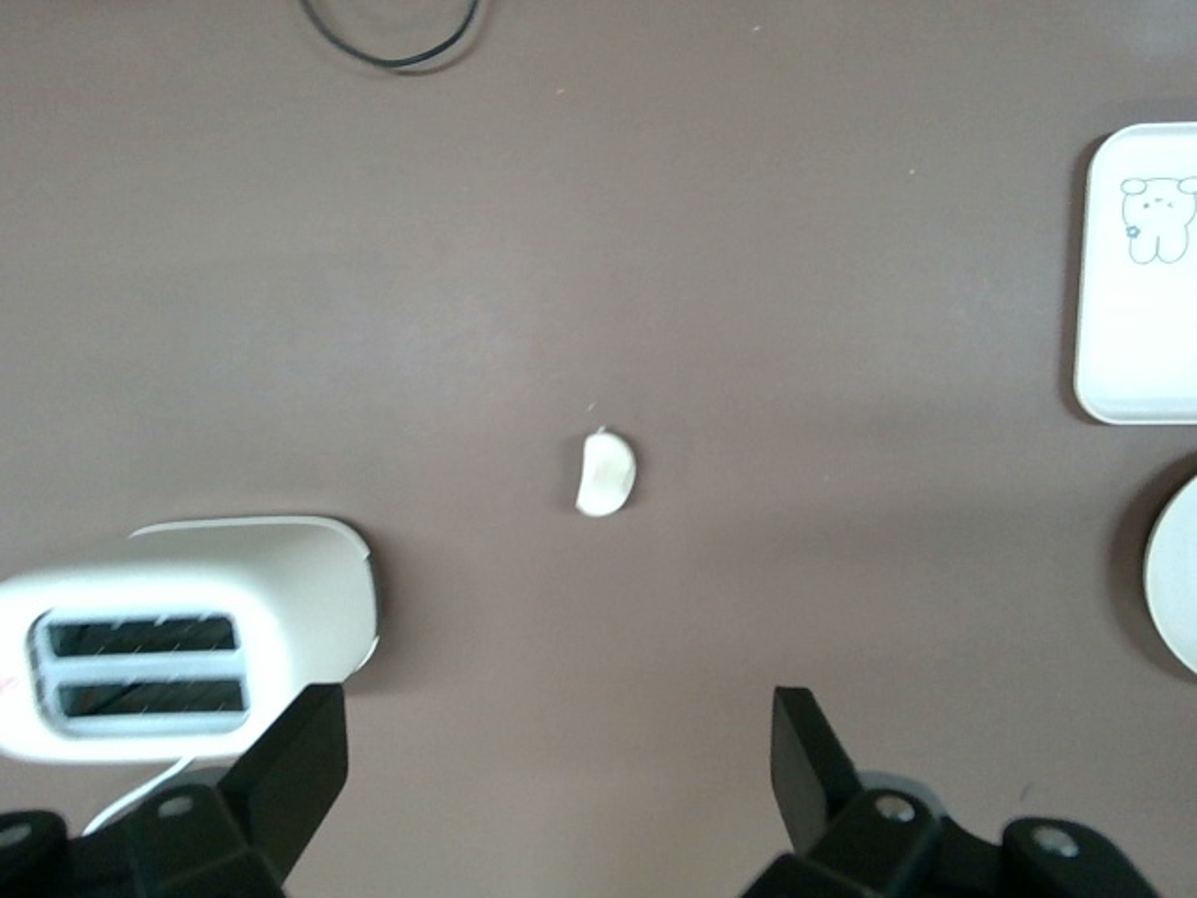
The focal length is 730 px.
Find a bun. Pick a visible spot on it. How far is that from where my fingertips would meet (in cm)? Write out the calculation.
Where the fingertips would meet: pixel (558, 731), depth ≈ 16.4 cm
Bun: pixel (603, 474), depth ≈ 56.5 cm
Forward = object depth - fingertip depth = 56.5 - 16.4 = 40.1 cm
Right of the fingertips ≈ 0.9 cm
Down from the fingertips ≈ -4.9 cm
Distance = √(forward² + right² + down²) = √(40.1² + 0.9² + (-4.9)²) = 40.4 cm
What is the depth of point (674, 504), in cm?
59.0
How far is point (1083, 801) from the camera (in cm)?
59.6
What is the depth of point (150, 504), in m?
0.62
